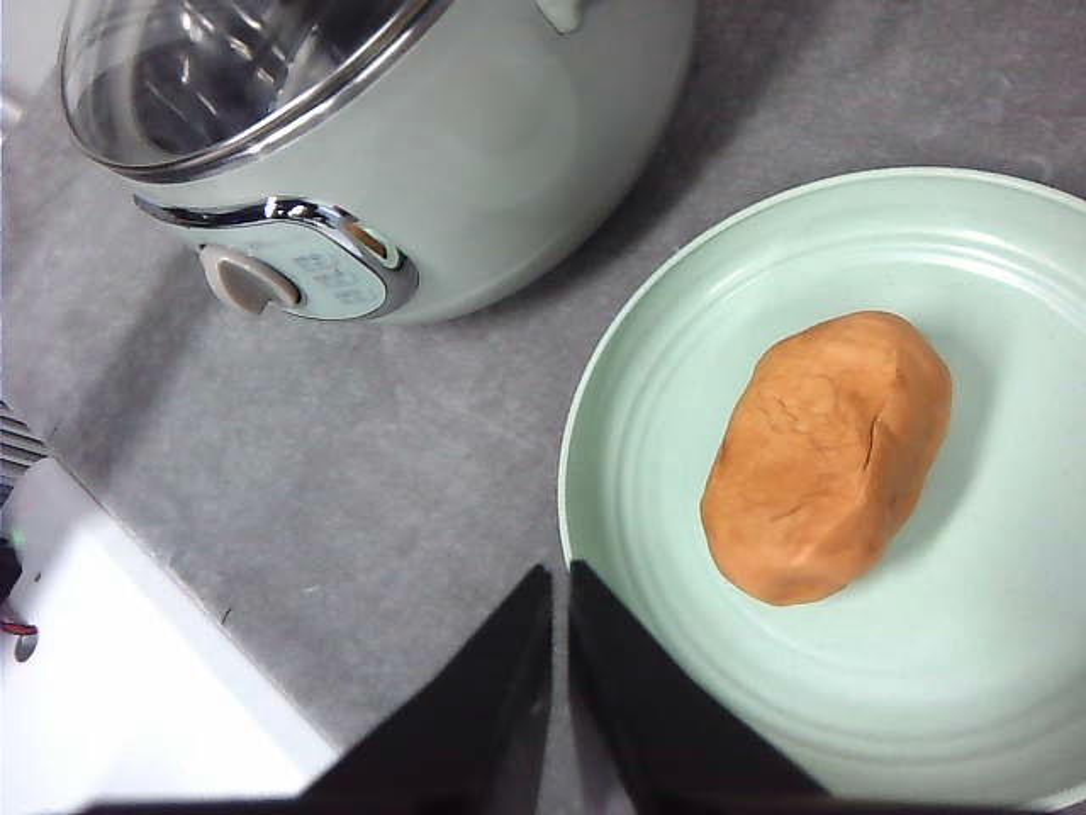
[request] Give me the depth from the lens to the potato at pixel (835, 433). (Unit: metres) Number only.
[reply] 0.207
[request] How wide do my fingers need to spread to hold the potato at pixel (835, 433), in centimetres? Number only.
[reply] 5.7
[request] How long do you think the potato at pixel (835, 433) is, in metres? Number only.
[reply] 0.088
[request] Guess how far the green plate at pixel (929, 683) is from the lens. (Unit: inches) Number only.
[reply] 8.7
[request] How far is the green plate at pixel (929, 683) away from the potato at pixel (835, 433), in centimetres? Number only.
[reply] 8.0
